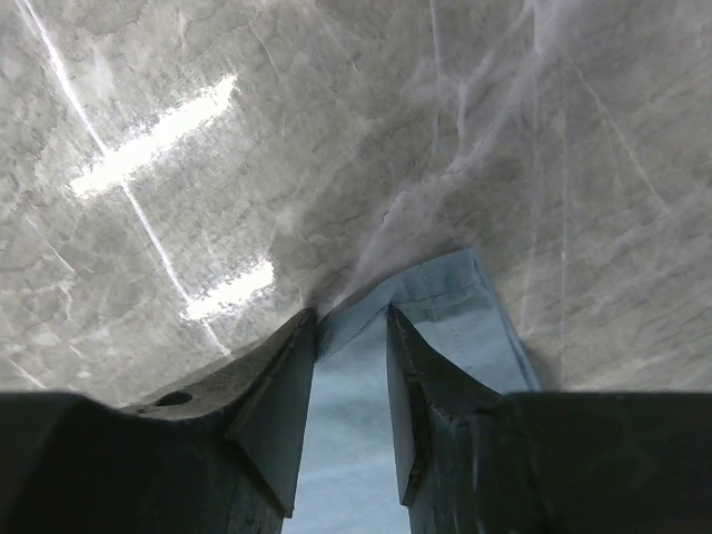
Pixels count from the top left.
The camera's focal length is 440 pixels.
Camera distance of the cloth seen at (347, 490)? Round it. Spell it out. Answer: Twenty centimetres.
